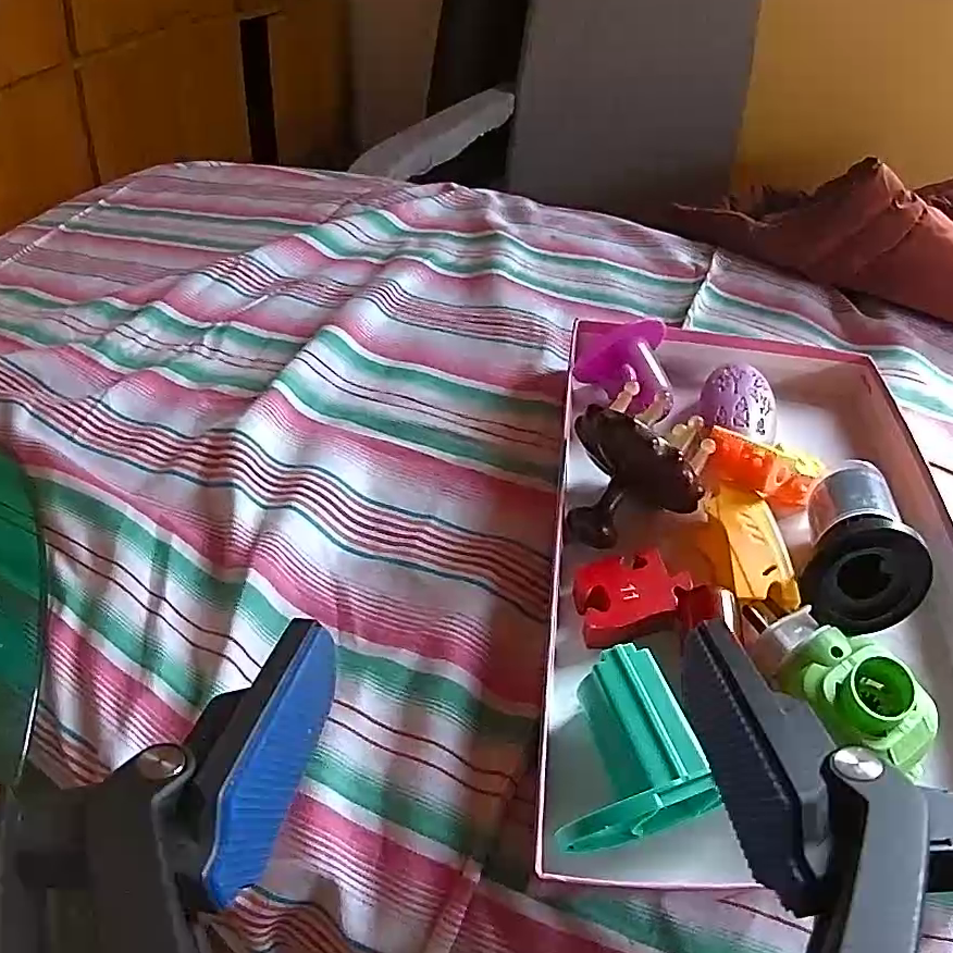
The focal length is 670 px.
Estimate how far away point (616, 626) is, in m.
0.247
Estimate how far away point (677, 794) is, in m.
0.175
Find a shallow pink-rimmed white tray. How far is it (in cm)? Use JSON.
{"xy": [838, 412], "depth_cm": 37.2}
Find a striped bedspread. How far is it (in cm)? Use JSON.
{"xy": [270, 398], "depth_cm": 35.4}
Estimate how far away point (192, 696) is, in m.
0.228
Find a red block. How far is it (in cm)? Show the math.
Pixel: (627, 594)
Opposite edges: (620, 554), (647, 633)
Apparent size = √((647 - 620)² + (633 - 554)²) = 83 px
Real size ≈ 3.4 cm
Depth = focal length × real size / apparent size = 670 × 3.4 / 83 = 27.4 cm
